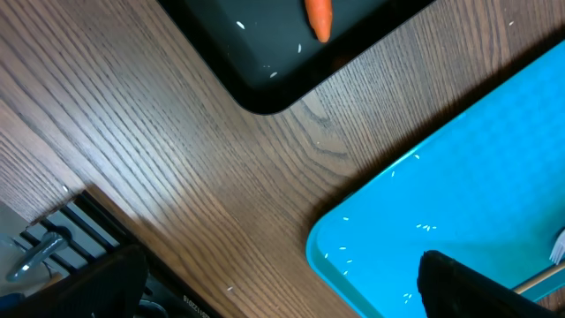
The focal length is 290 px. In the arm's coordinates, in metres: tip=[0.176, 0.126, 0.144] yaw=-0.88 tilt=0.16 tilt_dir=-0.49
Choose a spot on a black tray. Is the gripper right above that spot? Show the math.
Black tray: at (245, 53)
Spot straight below the gripper: (254, 128)
Error right in the image ≈ -0.005 m
Error up in the image ≈ 0.058 m
Image right, in the arm's axes = (cos(yaw), sin(yaw)) = (cos(-0.88), sin(-0.88)) = (0.637, -0.771)
Image up, in the arm's axes = (-sin(yaw), cos(yaw)) = (0.771, 0.637)
Move = error right × image right + error up × image up = -0.005 × (0.637, -0.771) + 0.058 × (0.771, 0.637) = (0.042, 0.041) m
Target = tip + move = (0.176, 0.126) + (0.042, 0.041) = (0.218, 0.167) m
Distance to move = √(0.042² + 0.041²) = 0.059 m
Lined up (within 0.02 m)? 0.059 ≥ 0.02, so no
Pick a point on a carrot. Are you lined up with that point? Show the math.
Carrot: at (320, 21)
Spot straight below the gripper: (254, 128)
Error right in the image ≈ 0.046 m
Error up in the image ≈ 0.080 m
Image right, in the arm's axes = (cos(yaw), sin(yaw)) = (cos(-0.88), sin(-0.88)) = (0.637, -0.771)
Image up, in the arm's axes = (-sin(yaw), cos(yaw)) = (0.771, 0.637)
Move = error right × image right + error up × image up = 0.046 × (0.637, -0.771) + 0.080 × (0.771, 0.637) = (0.091, 0.015) m
Target = tip + move = (0.176, 0.126) + (0.091, 0.015) = (0.267, 0.141) m
Distance to move = √(0.091² + 0.015²) = 0.092 m
Lined up (within 0.02 m)? 0.092 ≥ 0.02, so no
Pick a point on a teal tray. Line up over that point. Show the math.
Teal tray: at (473, 185)
Spot straight below the gripper: (254, 128)
Error right in the image ≈ 0.219 m
Error up in the image ≈ -0.067 m
Image right, in the arm's axes = (cos(yaw), sin(yaw)) = (cos(-0.88), sin(-0.88)) = (0.637, -0.771)
Image up, in the arm's axes = (-sin(yaw), cos(yaw)) = (0.771, 0.637)
Move = error right × image right + error up × image up = 0.219 × (0.637, -0.771) + (-0.067) × (0.771, 0.637) = (0.088, -0.212) m
Target = tip + move = (0.176, 0.126) + (0.088, -0.212) = (0.264, -0.086) m
Distance to move = √(0.088² + (-0.212)²) = 0.230 m
Lined up to begin with (within 0.02 m)? 0.230 ≥ 0.02, so no
